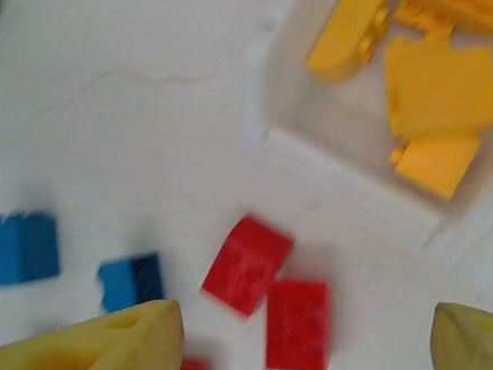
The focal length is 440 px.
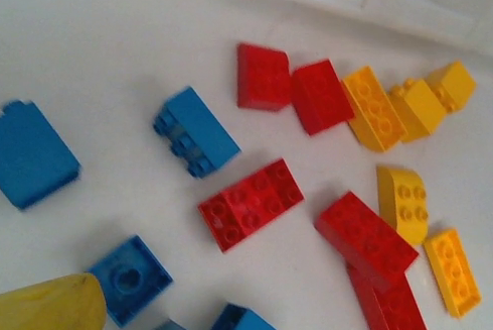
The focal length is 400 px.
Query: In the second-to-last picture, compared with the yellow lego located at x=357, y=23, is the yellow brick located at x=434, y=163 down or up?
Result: Down
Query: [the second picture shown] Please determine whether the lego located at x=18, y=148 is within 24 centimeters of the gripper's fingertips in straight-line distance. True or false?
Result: True
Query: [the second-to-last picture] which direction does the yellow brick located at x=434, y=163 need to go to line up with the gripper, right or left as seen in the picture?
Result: Left
